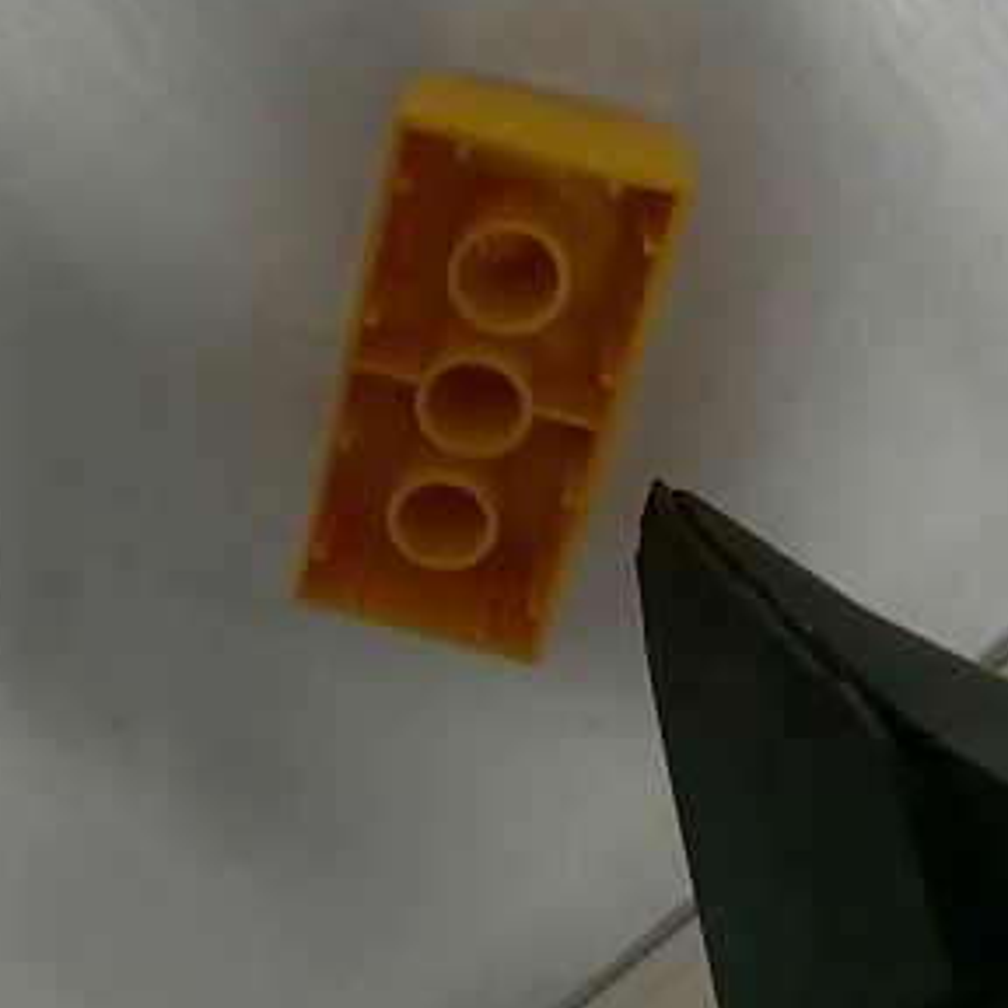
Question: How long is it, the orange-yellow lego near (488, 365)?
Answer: about 6.5 cm

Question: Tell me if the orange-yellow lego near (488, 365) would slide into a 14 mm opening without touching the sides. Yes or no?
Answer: no

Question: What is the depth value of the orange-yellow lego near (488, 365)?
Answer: about 15.1 cm

